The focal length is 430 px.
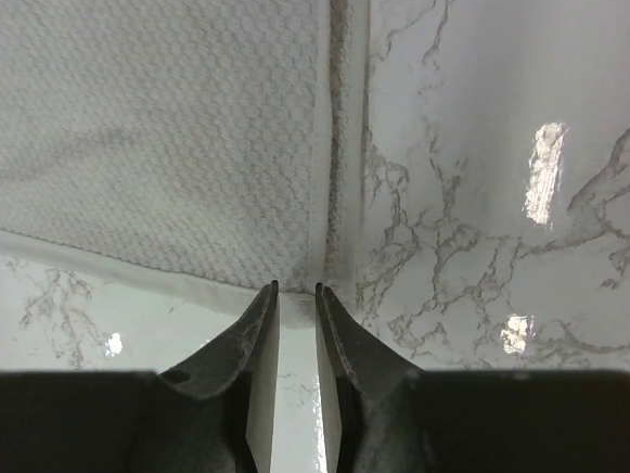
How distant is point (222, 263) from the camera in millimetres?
172

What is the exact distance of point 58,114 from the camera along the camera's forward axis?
6.82 inches

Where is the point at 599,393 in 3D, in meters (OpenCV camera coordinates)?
(0.022, 0.012, 0.034)

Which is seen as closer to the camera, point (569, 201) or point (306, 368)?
point (569, 201)

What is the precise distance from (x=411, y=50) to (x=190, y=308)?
138 mm

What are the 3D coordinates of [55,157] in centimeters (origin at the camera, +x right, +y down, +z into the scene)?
(-11.3, -3.4, 18.0)

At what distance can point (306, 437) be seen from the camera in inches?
7.55

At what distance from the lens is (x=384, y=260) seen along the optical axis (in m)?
0.151

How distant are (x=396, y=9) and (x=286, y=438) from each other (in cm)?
18.0

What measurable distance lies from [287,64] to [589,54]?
0.280 ft

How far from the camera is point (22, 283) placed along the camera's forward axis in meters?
0.228

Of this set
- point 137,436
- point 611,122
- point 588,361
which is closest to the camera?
point 137,436

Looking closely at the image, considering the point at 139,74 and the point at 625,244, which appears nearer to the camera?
the point at 625,244

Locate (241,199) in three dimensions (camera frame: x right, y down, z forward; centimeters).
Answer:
(-2.8, -1.4, 16.0)

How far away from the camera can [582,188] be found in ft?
0.405

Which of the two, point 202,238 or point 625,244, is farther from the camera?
point 202,238

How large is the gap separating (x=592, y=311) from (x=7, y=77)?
0.789 ft

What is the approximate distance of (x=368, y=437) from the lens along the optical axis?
0.051 meters

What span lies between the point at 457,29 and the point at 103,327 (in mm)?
207

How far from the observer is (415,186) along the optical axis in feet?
0.457

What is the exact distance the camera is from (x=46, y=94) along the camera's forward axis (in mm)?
172

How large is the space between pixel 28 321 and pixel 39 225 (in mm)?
74

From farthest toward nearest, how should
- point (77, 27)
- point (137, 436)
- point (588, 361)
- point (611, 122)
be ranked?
point (77, 27), point (588, 361), point (611, 122), point (137, 436)
